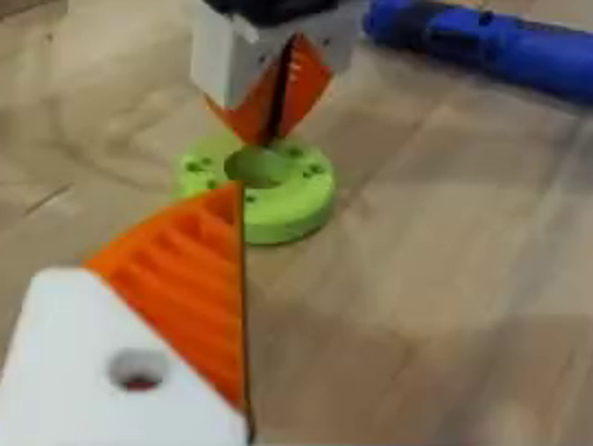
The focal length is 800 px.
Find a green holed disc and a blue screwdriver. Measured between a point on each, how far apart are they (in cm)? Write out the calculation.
Green holed disc: at (282, 170), depth ≈ 46.0 cm
Blue screwdriver: at (554, 60), depth ≈ 55.2 cm
Offset across the image ≈ 20.7 cm
Depth offset = 55.2 − 46.0 = 9.2 cm
Distance = √(offset across the image² + depth offset²) = √(20.7² + 9.2²) = 22.7 cm
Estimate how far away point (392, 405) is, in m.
0.35
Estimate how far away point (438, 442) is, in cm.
33.8
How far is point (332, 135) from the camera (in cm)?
51.9
